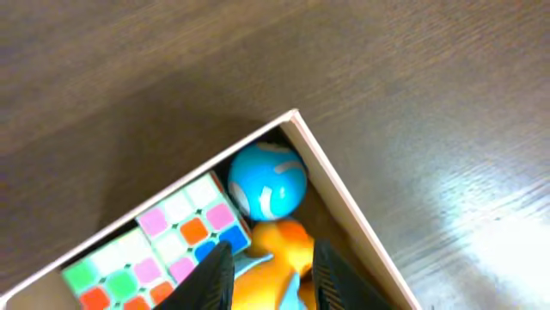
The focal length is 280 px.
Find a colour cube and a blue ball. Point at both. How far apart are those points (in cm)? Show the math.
Colour cube: at (193, 220), depth ≈ 18.4 cm
Blue ball: at (268, 177), depth ≈ 18.6 cm
Gap in the image plane ≈ 5.7 cm
Depth gap = 18.6 − 18.4 = 0.2 cm
Distance = √(gap in the image plane² + depth gap²) = √(5.7² + 0.2²) = 5.7 cm
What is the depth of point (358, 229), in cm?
16.2
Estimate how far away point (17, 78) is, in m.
0.228
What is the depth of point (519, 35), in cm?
26.4
